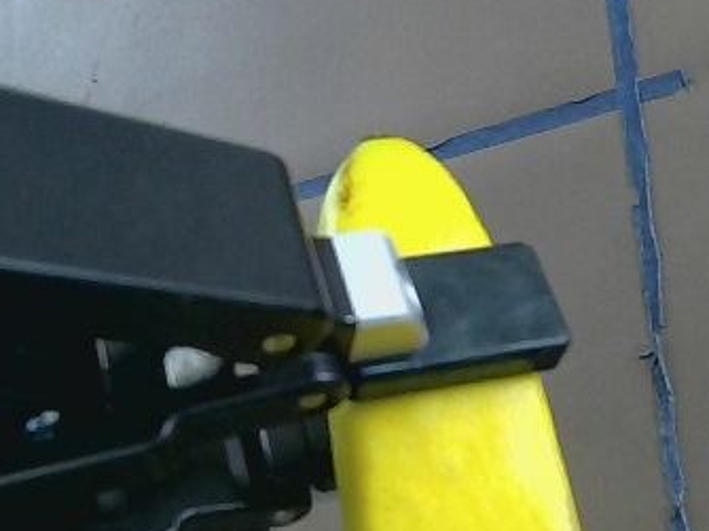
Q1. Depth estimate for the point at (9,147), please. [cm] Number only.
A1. 12.5

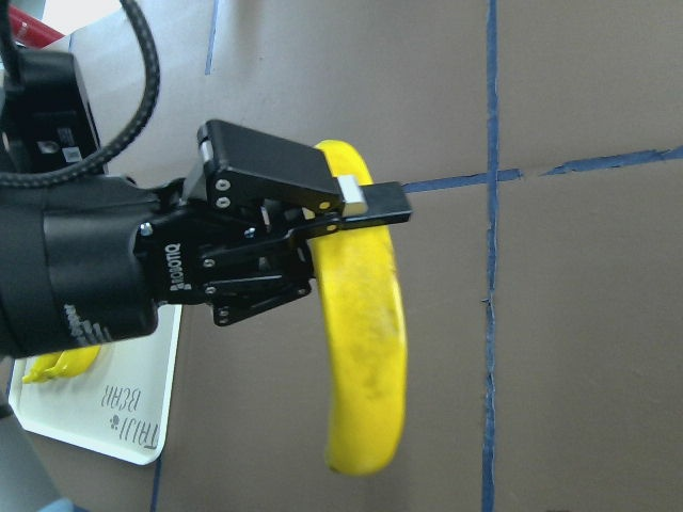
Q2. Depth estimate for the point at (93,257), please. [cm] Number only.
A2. 19.7

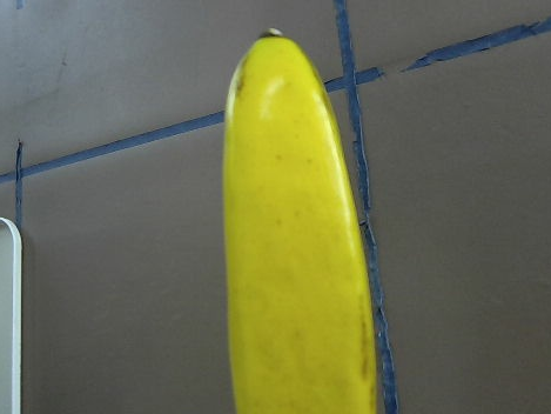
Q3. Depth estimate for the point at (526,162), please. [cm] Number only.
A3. 35.6

